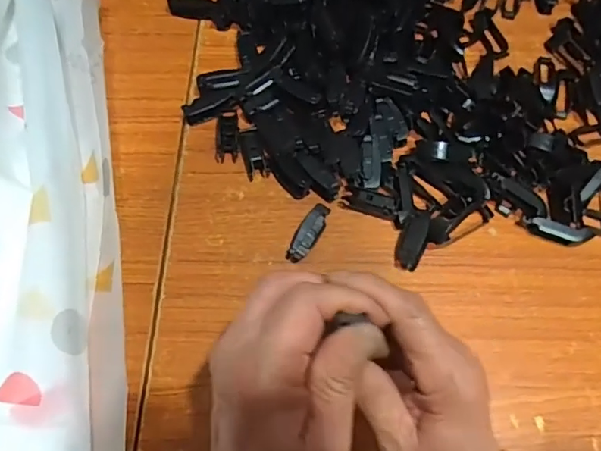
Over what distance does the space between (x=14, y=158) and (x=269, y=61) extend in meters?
0.234

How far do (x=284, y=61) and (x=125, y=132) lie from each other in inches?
6.19

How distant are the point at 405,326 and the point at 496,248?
20.0 cm

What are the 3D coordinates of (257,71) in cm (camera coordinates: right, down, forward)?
(-3.9, -13.9, 45.5)

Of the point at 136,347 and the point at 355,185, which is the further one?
the point at 355,185

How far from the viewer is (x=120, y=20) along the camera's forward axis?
50.3 centimetres

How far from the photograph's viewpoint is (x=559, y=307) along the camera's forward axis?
1.252ft

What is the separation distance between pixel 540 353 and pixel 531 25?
331 millimetres

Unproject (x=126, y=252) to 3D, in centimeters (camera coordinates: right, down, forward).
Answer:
(-13.9, 2.2, 40.2)

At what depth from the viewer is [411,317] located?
241 mm

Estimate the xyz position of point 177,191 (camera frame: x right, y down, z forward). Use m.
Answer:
(-0.104, -0.029, 0.425)

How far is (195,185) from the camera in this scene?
0.429m

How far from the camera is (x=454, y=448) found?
0.237m

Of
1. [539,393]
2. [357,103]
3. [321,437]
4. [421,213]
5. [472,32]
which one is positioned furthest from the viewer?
[472,32]

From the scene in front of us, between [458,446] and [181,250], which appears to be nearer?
[458,446]

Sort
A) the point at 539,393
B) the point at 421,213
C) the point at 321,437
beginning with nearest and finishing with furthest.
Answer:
the point at 321,437
the point at 539,393
the point at 421,213

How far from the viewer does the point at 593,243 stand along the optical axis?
0.400 metres

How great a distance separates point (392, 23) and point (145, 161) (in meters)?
0.260

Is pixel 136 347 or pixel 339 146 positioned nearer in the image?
pixel 136 347

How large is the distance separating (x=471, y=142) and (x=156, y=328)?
300 millimetres

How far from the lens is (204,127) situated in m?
0.447

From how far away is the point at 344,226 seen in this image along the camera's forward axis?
41.4 cm

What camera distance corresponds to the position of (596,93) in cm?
43.2
